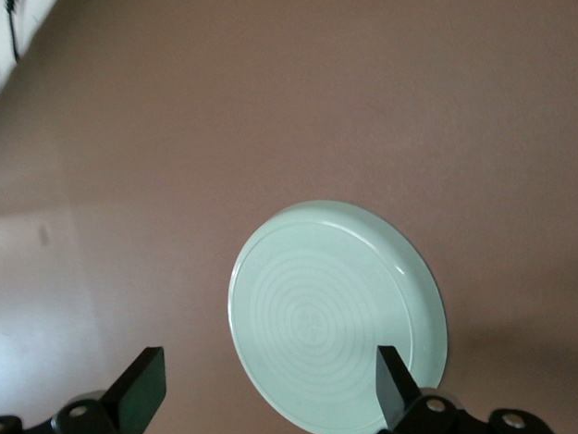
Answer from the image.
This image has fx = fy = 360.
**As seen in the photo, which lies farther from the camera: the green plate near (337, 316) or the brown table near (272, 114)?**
the brown table

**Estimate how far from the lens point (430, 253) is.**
approx. 22.6 centimeters

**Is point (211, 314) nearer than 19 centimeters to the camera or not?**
no

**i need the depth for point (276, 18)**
approx. 28.3 centimeters

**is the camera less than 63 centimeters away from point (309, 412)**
yes

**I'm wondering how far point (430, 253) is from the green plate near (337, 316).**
approx. 7.7 centimeters

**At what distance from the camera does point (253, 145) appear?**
approx. 30.4 centimeters

